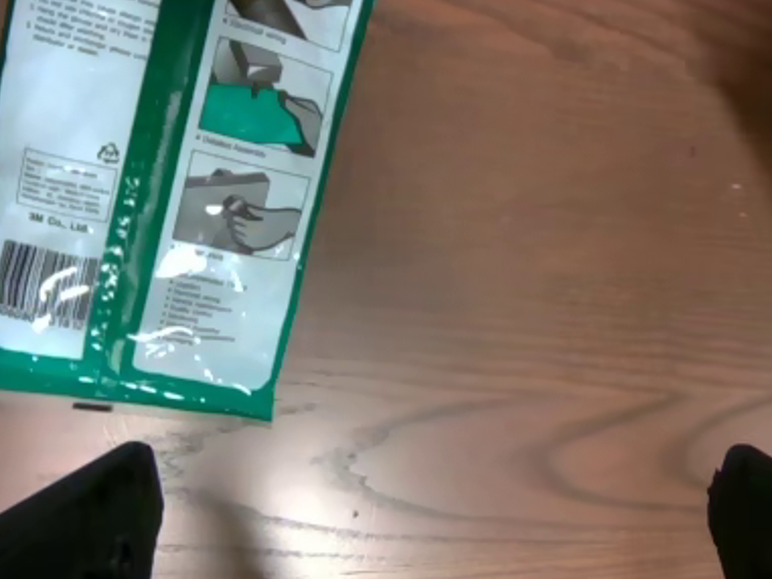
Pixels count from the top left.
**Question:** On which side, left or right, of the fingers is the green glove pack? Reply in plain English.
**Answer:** To grasp the green glove pack, the jaws have to slide left.

